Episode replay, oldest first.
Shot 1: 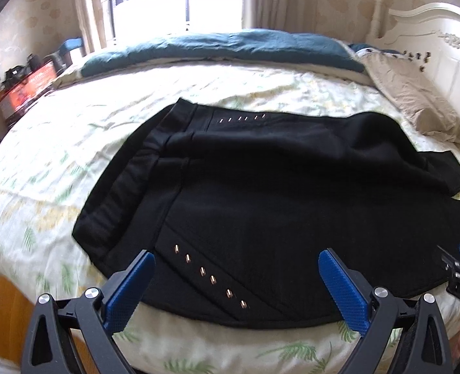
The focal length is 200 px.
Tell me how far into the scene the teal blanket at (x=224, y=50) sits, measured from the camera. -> ~0.596 m
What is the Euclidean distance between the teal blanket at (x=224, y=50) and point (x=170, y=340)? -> ~0.781 m
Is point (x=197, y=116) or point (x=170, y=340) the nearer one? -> point (x=170, y=340)
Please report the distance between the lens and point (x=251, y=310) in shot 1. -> ~0.140 m
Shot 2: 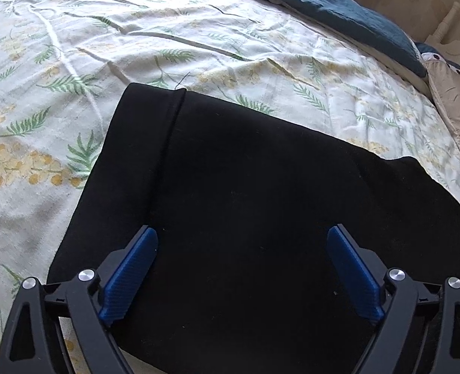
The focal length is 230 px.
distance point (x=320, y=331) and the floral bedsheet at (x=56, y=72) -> ~0.279 m
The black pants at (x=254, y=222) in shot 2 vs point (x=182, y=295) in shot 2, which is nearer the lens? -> point (x=182, y=295) in shot 2
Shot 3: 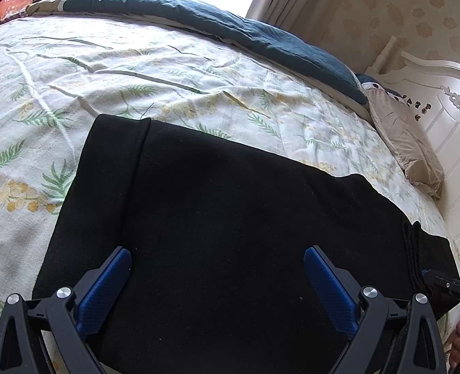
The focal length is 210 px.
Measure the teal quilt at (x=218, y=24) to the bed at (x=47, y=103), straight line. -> ~0.590 m
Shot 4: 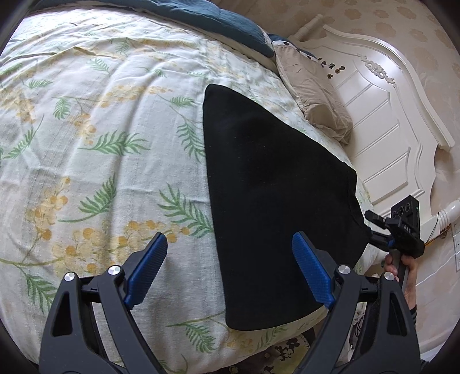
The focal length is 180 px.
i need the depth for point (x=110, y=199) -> ~0.107 m
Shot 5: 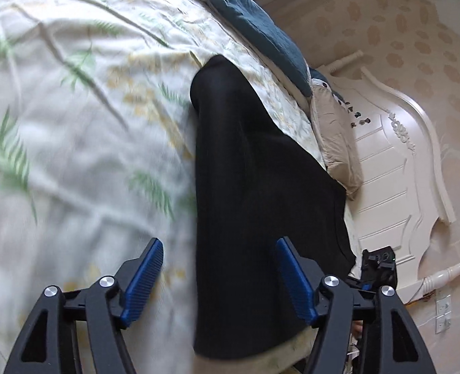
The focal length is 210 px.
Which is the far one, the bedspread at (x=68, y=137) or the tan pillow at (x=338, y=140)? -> the tan pillow
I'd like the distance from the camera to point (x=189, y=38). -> ~0.251 m
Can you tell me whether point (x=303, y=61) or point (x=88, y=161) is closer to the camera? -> point (x=88, y=161)
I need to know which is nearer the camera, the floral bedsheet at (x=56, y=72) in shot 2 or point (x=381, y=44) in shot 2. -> the floral bedsheet at (x=56, y=72) in shot 2
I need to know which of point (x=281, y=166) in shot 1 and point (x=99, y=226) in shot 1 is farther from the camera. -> point (x=281, y=166) in shot 1
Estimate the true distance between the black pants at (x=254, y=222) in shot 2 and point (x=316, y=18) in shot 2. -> ~0.655 m
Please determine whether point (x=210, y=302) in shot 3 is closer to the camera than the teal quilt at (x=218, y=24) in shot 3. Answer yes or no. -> yes
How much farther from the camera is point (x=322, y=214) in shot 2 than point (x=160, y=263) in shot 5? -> 0.030 m
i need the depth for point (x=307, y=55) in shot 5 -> ~1.271 m
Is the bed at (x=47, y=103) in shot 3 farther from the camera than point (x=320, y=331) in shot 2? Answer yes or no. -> yes
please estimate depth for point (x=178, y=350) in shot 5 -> ~0.094 m
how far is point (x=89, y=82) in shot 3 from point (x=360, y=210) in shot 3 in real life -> ~0.345 m
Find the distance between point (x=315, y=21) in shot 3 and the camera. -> ~1.062 m
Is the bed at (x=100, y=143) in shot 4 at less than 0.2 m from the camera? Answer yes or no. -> yes
